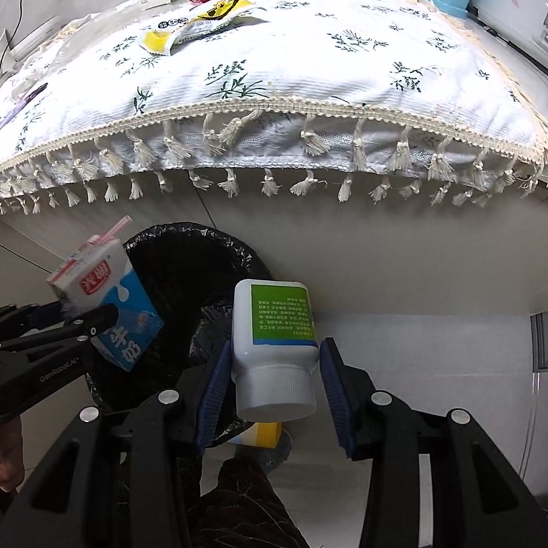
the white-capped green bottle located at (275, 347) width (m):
0.036
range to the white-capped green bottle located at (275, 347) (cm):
11.0
